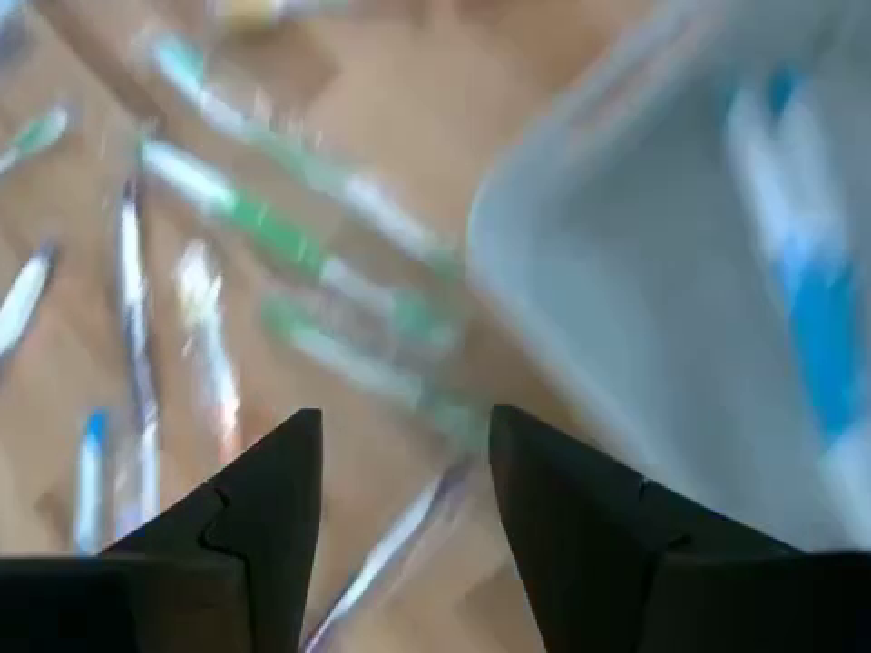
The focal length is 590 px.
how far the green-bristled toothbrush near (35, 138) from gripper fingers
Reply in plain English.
The gap between the jaw tips and the green-bristled toothbrush near (35, 138) is about 30 centimetres.

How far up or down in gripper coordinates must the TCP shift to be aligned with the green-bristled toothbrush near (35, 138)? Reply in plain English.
In the gripper's own frame, the vertical correction needed to align with the green-bristled toothbrush near (35, 138) is 4 centimetres up.

